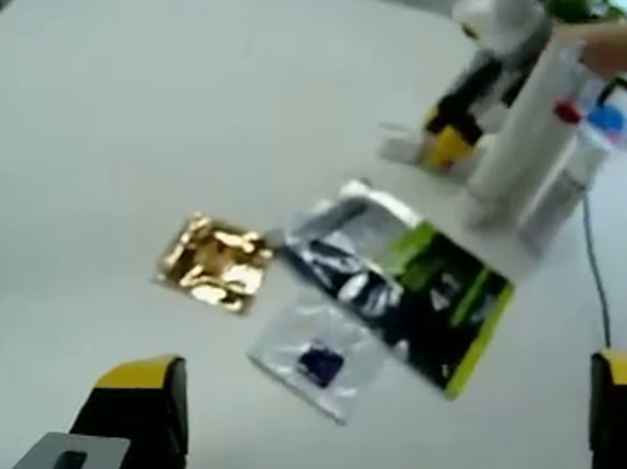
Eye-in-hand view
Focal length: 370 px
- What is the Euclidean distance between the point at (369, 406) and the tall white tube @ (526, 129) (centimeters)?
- 21.9 centimeters.
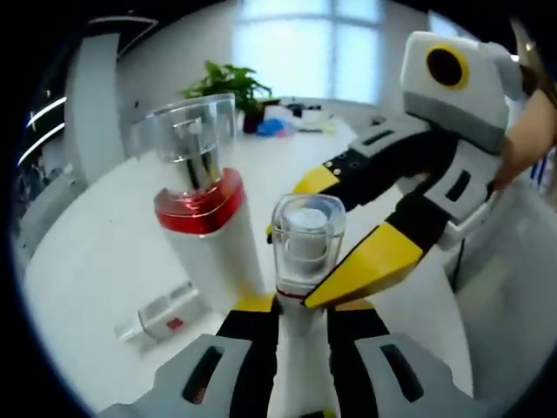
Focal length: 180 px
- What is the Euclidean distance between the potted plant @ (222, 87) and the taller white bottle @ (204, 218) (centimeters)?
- 79.3 centimeters.
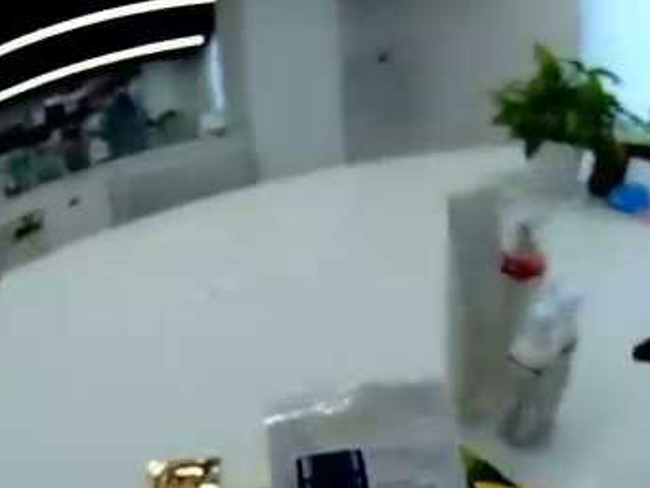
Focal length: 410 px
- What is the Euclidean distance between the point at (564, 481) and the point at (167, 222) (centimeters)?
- 92.5 centimeters.
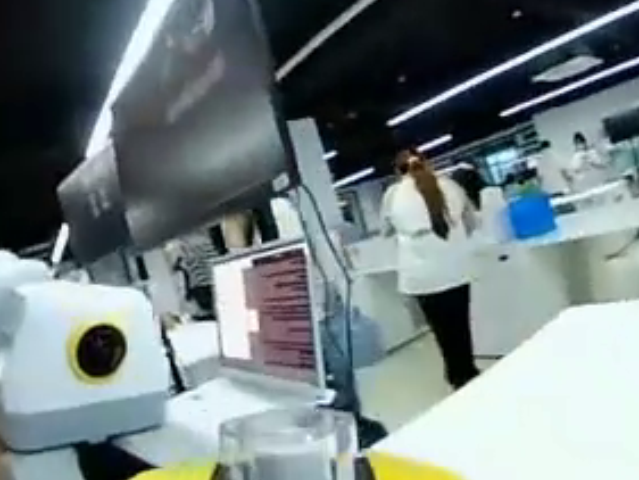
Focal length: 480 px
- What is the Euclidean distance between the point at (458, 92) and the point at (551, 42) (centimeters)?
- 123.6 centimeters.
